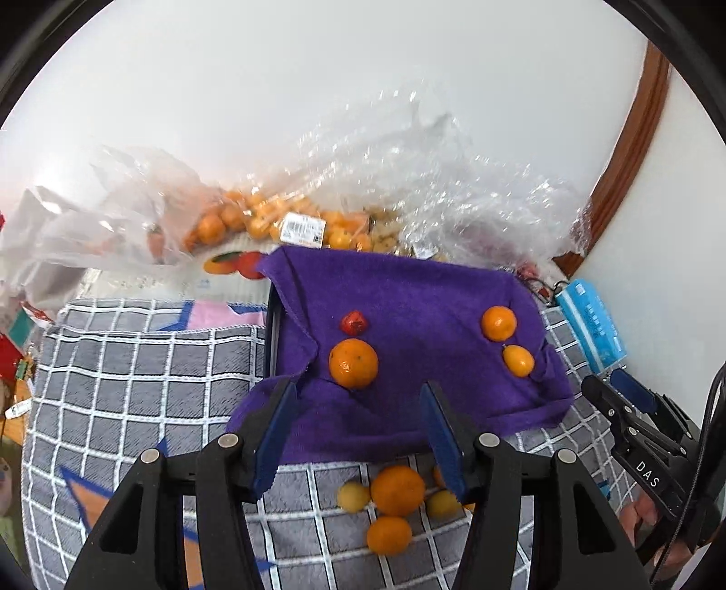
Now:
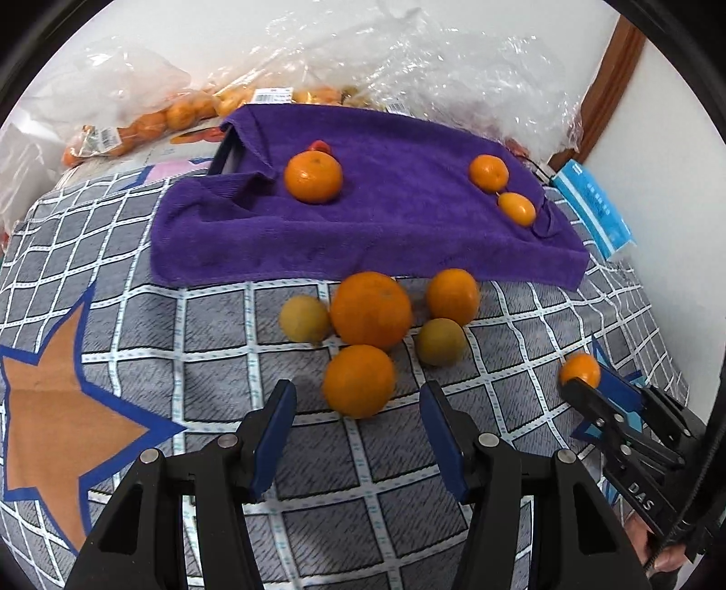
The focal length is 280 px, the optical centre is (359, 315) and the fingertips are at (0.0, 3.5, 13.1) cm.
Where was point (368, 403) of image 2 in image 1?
[393, 549]
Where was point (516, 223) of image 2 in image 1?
[516, 376]
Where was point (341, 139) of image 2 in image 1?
[371, 288]
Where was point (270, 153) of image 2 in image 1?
[308, 315]
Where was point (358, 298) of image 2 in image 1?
[391, 492]
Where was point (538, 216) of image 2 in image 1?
[536, 364]
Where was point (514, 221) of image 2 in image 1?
[515, 375]
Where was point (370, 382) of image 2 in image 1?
[396, 540]
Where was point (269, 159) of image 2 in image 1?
[310, 327]
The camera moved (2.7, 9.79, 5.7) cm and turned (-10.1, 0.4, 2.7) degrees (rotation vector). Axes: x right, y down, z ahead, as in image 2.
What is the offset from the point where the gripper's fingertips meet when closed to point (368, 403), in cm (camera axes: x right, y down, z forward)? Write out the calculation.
Match in image 1: (393, 549)
Lens distortion: too large to triangulate
Estimated depth ≈ 11.1 cm
Right of the camera = (x − centre x) × depth / focal length = (368 − 359) × 11.1 / 280 = 0.4 cm
Down from the camera = (y − centre y) × depth / focal length = (403 − 315) × 11.1 / 280 = 3.5 cm
From the fingertips = (right, down, depth) − fingertips = (0.4, 3.5, 11.1) − (0.0, 3.5, 13.1) = (0.4, 0.0, -2.0) cm
If I closed now, would that point be between the fingertips? yes
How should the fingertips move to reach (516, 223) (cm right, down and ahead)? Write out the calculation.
Match in image 1: (516, 376)
Lens distortion: too large to triangulate
Estimated depth ≈ 22.7 cm
Right of the camera ≈ 15.0 cm
Down from the camera ≈ -8.8 cm
From the fingertips = (right, down, depth) − fingertips = (15.0, -8.8, 22.7) − (0.0, 3.5, 13.1) = (15.0, -12.3, 9.6) cm
If I closed now, would that point be between the fingertips? no
